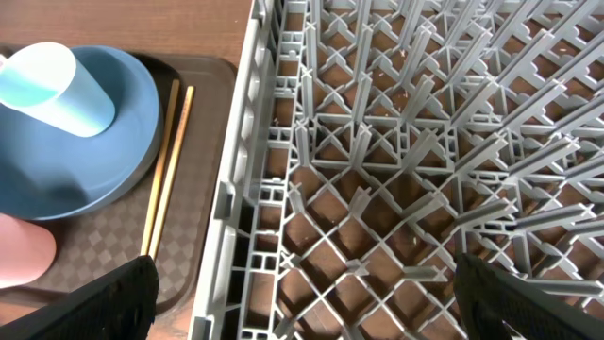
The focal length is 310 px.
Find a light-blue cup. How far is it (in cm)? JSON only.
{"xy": [85, 112], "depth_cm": 31.7}
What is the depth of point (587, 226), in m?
0.278
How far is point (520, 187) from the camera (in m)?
0.307
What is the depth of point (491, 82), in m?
0.255
